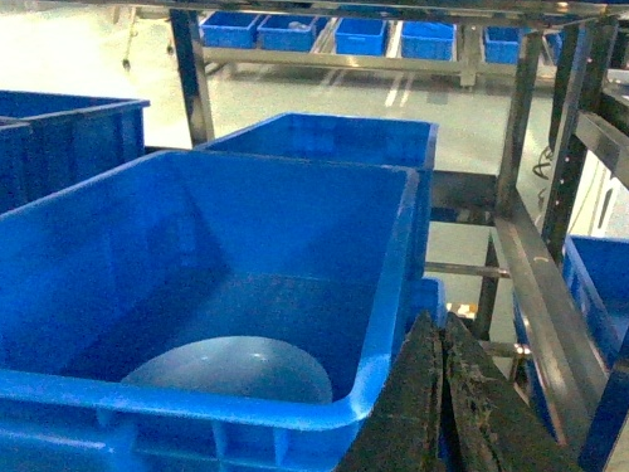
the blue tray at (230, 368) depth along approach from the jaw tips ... 265 mm
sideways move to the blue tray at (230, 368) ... left: 168 mm
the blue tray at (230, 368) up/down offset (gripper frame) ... down: 302 mm
